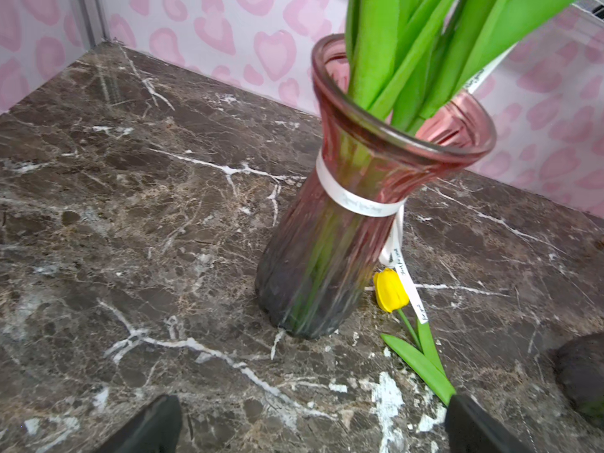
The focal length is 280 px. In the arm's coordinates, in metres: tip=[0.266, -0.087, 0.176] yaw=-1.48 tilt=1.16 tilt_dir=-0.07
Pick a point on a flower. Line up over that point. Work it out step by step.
Flower: pixel (390, 291)
Where the gripper would land: (241, 452)
Error right in the image ≈ 0.133 m
Error up in the image ≈ 0.135 m
Image right, in the arm's axes = (cos(yaw), sin(yaw)) = (cos(-1.48), sin(-1.48)) = (0.091, -0.996)
Image up, in the arm's axes = (-sin(yaw), cos(yaw)) = (0.996, 0.091)
Move = error right · image right + error up · image up = 0.133 · (0.091, -0.996) + 0.135 · (0.996, 0.091) = (0.147, -0.120) m
Goal = tip + move = (0.266, -0.087) + (0.147, -0.120) = (0.413, -0.207) m
Length of the move = √(0.147² + (-0.120)²) = 0.190 m
Lined up already (within 0.02 m)? 0.190 ≥ 0.02, so no
